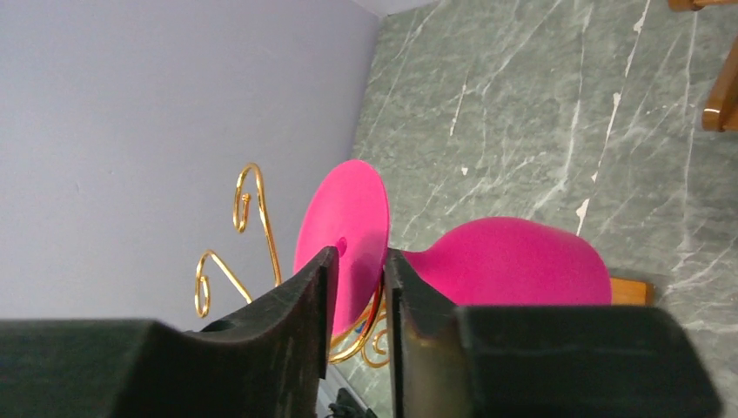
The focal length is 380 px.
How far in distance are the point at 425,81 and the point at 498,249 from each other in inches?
19.57

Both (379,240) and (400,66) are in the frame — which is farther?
(400,66)

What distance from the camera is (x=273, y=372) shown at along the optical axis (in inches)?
2.44

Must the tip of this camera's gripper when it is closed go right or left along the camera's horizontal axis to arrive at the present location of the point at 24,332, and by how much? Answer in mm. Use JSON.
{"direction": "left", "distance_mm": 25}

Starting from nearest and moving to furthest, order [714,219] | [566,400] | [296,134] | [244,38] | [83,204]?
[566,400]
[714,219]
[83,204]
[244,38]
[296,134]

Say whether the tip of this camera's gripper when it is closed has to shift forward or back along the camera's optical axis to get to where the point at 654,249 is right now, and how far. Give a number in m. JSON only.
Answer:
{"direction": "forward", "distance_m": 0.194}

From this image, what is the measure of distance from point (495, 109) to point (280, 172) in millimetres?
432

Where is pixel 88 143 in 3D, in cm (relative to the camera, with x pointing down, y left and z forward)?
(-9.9, 44.4, 57.7)

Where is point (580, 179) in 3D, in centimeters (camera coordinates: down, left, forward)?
(-3.0, -22.1, 40.6)

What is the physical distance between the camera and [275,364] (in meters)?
0.06

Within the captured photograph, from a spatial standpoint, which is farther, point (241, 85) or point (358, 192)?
point (241, 85)

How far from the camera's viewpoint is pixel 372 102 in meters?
0.76

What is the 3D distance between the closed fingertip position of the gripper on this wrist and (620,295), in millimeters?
308

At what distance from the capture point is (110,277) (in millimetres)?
633

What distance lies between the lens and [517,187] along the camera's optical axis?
467mm

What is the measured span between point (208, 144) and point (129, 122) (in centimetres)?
12.2

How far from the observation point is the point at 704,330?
0.31 m

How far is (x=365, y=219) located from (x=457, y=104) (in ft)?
1.52

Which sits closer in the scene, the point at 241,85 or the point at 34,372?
the point at 34,372

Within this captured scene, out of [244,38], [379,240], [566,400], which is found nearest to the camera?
[566,400]

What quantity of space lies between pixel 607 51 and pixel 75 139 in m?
0.73

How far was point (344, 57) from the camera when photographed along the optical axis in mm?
768

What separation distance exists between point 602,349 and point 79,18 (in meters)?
0.73

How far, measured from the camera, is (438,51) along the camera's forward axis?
614mm

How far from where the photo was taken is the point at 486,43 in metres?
0.53

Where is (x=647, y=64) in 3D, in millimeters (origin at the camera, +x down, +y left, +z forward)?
(-139, -266, 366)

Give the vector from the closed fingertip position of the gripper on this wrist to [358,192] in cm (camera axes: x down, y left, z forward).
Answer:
(-2.5, 0.2, 0.7)
